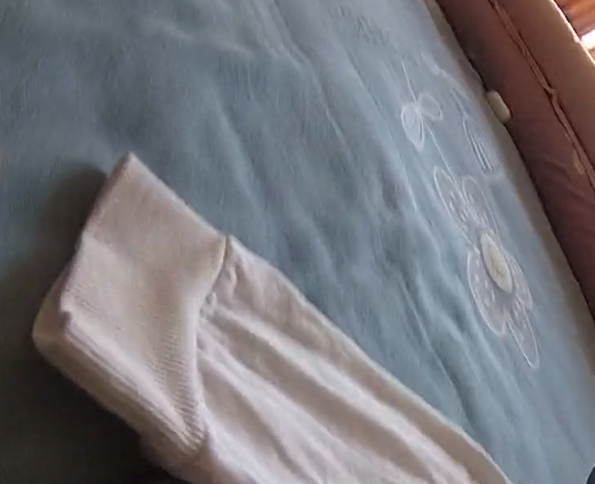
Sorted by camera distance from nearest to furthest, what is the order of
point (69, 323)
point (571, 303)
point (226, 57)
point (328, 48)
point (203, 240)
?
1. point (69, 323)
2. point (203, 240)
3. point (226, 57)
4. point (328, 48)
5. point (571, 303)

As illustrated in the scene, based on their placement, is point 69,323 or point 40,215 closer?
point 69,323

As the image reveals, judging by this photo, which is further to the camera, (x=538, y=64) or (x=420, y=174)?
(x=538, y=64)

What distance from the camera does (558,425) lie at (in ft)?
1.40

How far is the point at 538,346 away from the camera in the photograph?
1.559 ft

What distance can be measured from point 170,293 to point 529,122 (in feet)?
2.76

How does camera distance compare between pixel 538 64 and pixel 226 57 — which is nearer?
pixel 226 57

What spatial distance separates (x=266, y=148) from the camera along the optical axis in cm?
25.8

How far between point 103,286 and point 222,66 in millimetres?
149

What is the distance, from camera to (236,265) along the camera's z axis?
7.19 inches

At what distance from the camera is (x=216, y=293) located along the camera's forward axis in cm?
17.2

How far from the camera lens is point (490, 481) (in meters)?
0.26

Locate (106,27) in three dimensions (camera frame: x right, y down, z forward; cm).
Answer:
(-7.1, -7.9, 20.3)

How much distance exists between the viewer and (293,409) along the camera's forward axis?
17.5cm

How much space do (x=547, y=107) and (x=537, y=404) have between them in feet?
2.04

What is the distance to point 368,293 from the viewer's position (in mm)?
271

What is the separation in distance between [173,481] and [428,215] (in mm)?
293

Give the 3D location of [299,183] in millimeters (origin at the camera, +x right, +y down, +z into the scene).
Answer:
(1, -26, 267)

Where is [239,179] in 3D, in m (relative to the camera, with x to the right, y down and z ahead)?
(-0.022, -0.024, 0.230)

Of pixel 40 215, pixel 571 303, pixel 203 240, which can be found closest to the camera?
pixel 40 215

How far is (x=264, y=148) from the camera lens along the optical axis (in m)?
0.26

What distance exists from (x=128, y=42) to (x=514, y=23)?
87.7 centimetres

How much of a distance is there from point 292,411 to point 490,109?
74.5 centimetres
